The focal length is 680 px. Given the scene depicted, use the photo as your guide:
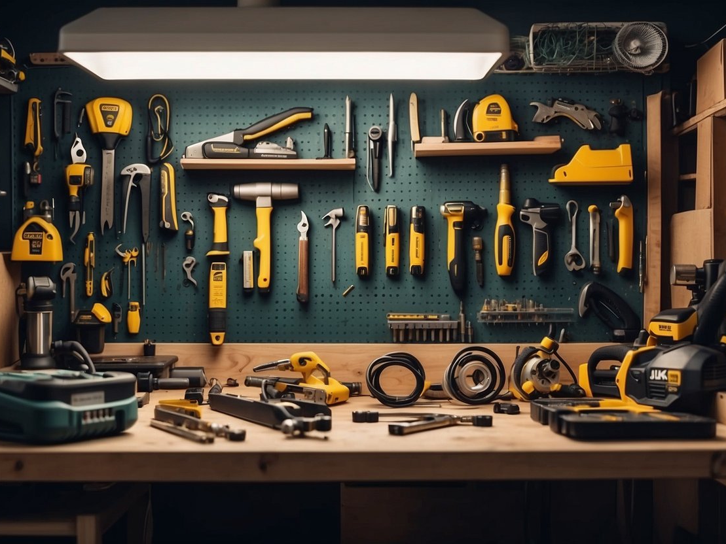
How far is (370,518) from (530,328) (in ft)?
3.30

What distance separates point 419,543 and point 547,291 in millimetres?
1108

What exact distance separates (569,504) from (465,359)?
2.23ft

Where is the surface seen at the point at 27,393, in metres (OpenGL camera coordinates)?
(-0.82, -0.30, -1.64)

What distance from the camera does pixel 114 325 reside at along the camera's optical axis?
2.73m

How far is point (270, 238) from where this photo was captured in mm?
2723

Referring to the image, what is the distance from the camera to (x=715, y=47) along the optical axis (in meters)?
2.46

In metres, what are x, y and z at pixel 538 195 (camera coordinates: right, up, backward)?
(0.71, 0.31, -2.74)

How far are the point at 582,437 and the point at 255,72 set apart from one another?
4.57 feet

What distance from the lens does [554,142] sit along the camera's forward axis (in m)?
2.57

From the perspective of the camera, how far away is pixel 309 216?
2754 millimetres

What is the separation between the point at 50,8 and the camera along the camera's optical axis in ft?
9.01

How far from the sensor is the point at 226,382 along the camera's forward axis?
8.73 ft

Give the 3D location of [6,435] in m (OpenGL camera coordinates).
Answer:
(-0.89, -0.41, -1.67)

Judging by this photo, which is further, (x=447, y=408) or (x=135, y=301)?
(x=135, y=301)

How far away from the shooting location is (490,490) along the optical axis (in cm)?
226

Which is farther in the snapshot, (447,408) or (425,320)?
(425,320)

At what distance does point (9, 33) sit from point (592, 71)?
236 centimetres

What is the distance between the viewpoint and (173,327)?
2.74 meters

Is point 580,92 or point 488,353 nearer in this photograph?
point 488,353

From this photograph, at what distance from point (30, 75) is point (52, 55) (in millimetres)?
129
